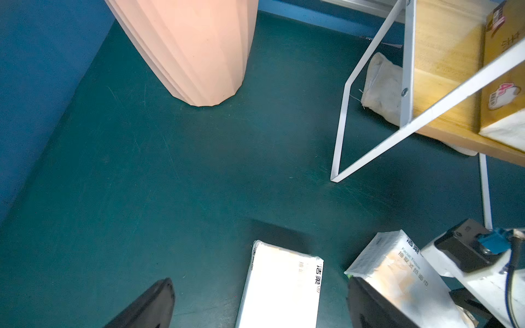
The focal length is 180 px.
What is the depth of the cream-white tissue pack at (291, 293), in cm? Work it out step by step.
Real size ~ 8.8 cm
Edges: (245, 283), (318, 299)
Size in the image = sqrt((318 - 245)**2 + (299 - 283)**2) = 75 px
Depth = focal length * real size / size in the image = 180 * 8.8 / 75 = 21.1 cm
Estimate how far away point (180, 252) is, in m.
0.258
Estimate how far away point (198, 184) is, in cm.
28.4
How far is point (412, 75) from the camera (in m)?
0.170
